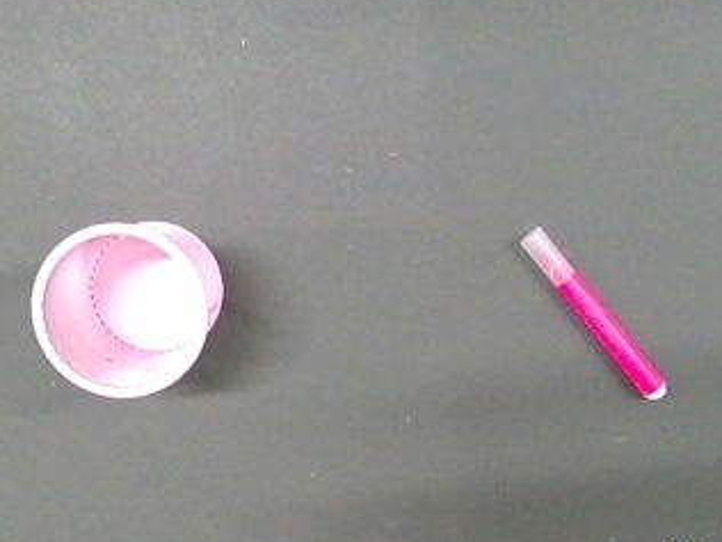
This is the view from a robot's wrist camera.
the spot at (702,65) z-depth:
54.3 centimetres
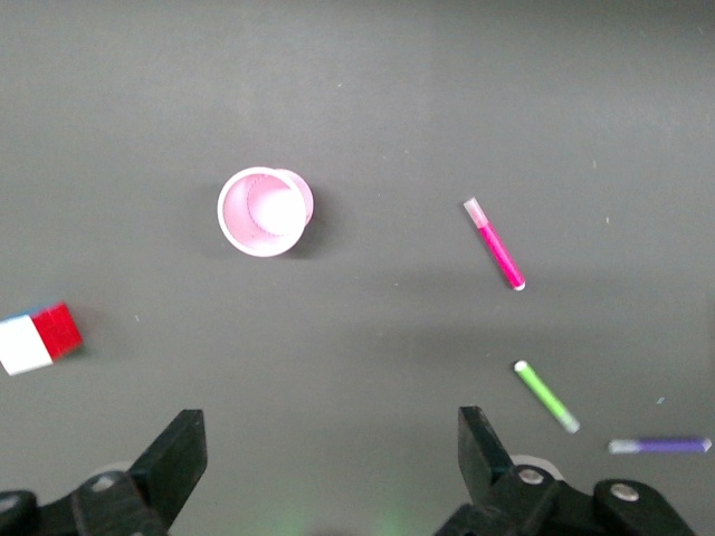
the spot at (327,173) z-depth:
52.3 centimetres
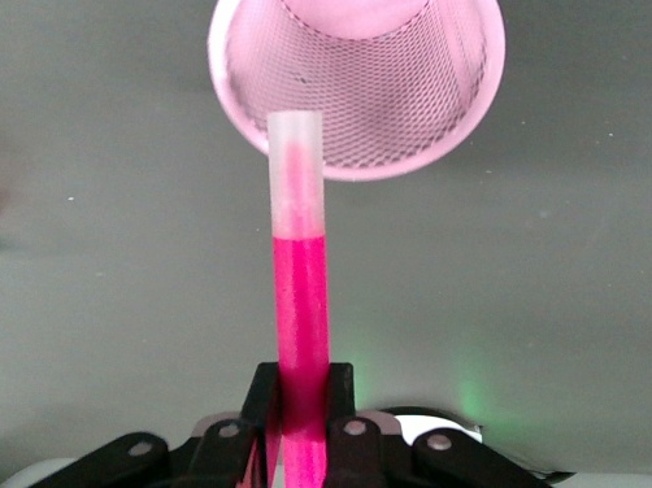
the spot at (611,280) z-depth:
39.1 centimetres
